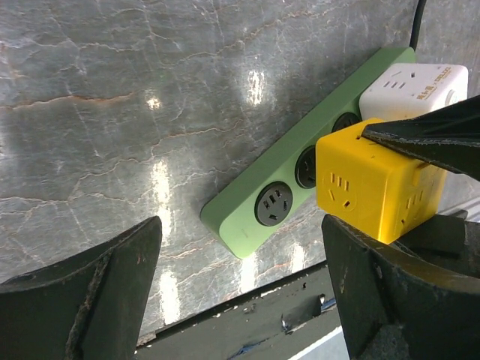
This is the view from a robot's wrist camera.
Q: So that the arms' paths don't cross, which object should the left-hand arm in the image handle, the green power strip or the yellow cube plug?
A: the green power strip
Q: Hooking the yellow cube plug and towing it leftward across the picture would take it which way, toward the centre or away from the centre?
A: toward the centre
Q: Which piece, right or left, would the white cube adapter land in if the picture were sliced top to bottom at a point between the white cube adapter and the green power strip?
A: right
Q: Which side border of the image, right or left, has more space between it and the white cube adapter?
A: left
